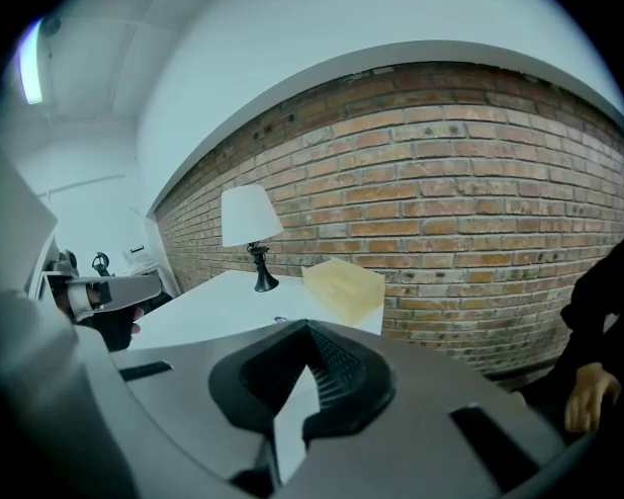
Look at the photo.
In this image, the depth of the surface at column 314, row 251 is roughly twenty-five inches.
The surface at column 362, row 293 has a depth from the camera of twelve inches.
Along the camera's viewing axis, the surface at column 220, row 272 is forty-one inches out.
